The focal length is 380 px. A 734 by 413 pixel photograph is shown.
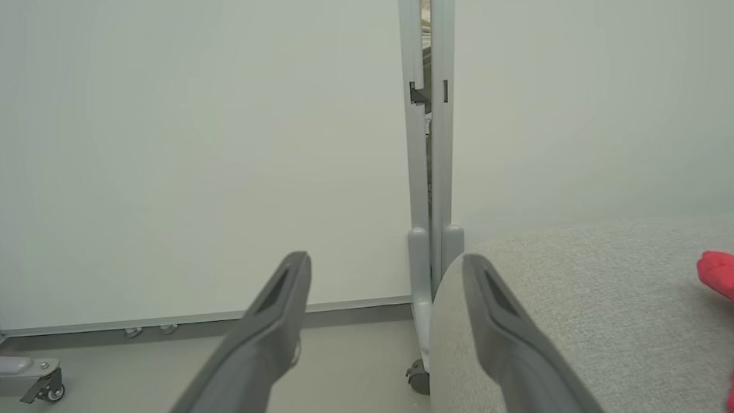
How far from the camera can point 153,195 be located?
69.9 centimetres

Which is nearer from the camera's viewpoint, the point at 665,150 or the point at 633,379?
the point at 633,379

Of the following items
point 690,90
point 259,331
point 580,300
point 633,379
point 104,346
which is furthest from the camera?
point 104,346

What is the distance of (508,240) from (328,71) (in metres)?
0.387

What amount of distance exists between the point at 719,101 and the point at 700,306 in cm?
56.2

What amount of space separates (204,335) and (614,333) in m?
0.823

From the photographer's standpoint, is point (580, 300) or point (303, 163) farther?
point (303, 163)

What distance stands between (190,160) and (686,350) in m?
0.703

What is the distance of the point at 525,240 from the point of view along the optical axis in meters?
0.433

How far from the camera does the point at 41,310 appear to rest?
792 mm

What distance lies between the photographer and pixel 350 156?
0.677 metres

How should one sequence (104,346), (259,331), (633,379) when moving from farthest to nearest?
(104,346)
(633,379)
(259,331)

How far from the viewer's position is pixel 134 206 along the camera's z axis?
70.5 centimetres

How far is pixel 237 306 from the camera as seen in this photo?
2.593ft

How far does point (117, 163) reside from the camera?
2.213 ft

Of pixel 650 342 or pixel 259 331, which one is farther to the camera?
pixel 650 342

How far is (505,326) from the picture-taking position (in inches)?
3.21

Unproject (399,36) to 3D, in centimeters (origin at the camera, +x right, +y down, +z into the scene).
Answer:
(5.0, -26.4, 61.0)

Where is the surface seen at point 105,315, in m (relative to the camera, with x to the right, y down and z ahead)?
(-0.560, 0.234, 0.798)

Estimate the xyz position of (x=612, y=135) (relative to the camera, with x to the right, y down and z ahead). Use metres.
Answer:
(0.425, -0.124, 0.661)

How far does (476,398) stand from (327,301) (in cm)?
52.8

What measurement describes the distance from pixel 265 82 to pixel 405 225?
1.145 ft

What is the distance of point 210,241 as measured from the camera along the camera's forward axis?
735 mm
